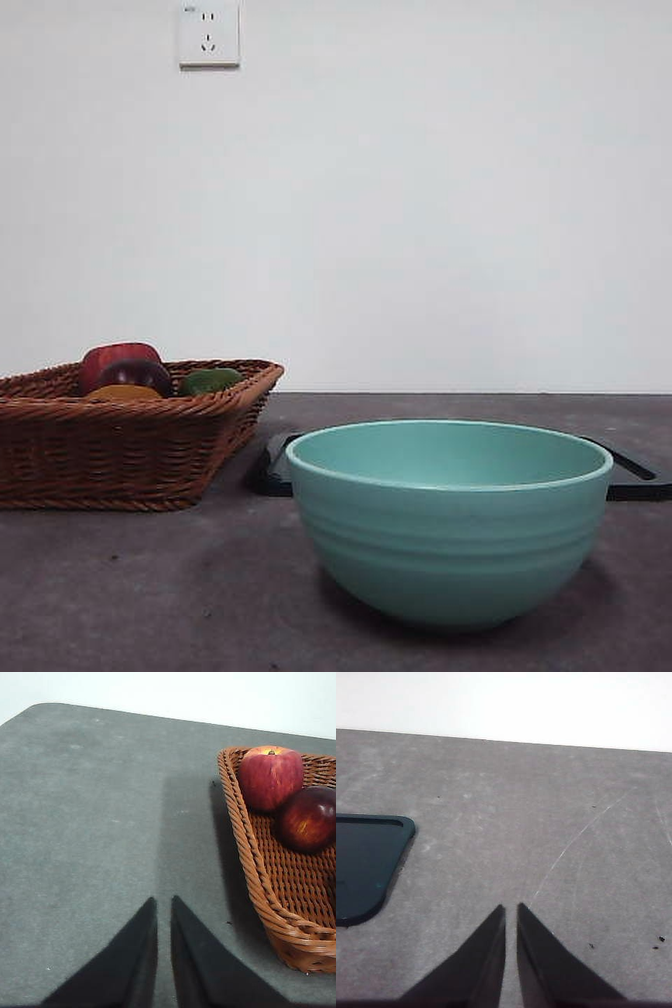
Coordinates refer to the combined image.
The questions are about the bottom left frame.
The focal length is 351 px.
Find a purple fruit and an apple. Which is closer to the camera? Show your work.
Purple fruit: at (313, 818), depth ≈ 31.7 cm
Apple: at (270, 777), depth ≈ 36.1 cm
Comparison: 31.7 < 36.1
Answer: purple fruit
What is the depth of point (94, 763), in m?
0.487
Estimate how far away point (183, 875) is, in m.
0.312
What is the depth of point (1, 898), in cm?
26.6
